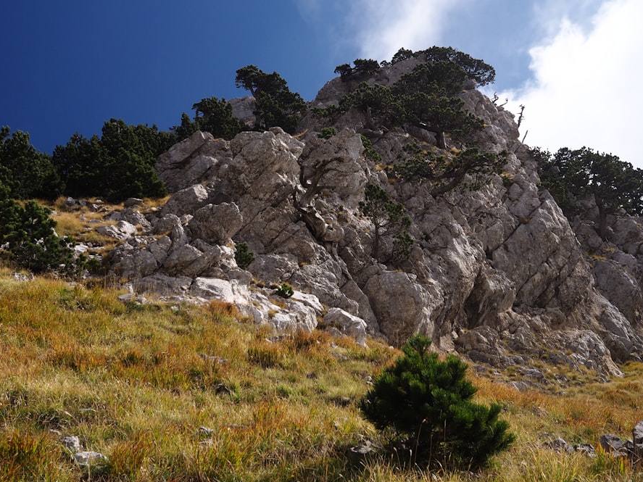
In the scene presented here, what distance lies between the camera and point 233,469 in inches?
178

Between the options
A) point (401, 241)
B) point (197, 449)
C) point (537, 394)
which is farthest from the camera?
point (401, 241)

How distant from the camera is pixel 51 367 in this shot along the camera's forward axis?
7362 millimetres

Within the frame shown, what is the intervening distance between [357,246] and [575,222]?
141 ft

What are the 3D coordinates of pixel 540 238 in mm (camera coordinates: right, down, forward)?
(26439, -280, 41061)

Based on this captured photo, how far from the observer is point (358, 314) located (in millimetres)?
24742

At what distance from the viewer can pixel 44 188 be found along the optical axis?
85.2 ft

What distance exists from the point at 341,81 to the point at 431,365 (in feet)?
267

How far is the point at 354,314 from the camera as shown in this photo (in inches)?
926

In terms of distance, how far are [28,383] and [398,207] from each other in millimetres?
29121

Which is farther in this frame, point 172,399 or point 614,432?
point 614,432

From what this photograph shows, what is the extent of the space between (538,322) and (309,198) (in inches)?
1096

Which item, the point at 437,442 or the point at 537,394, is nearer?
the point at 437,442

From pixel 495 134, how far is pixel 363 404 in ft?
208

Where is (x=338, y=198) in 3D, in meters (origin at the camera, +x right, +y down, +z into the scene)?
(1.73, -4.08, 33.90)

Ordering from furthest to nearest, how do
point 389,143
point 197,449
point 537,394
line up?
point 389,143
point 537,394
point 197,449

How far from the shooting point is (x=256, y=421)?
6.02 meters

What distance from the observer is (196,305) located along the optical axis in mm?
14548

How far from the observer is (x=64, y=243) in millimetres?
16644

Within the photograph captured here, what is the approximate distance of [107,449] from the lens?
4619mm

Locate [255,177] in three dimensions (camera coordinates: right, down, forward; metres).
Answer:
(-5.25, -5.13, 28.43)

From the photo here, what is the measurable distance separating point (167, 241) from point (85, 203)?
38.1 feet
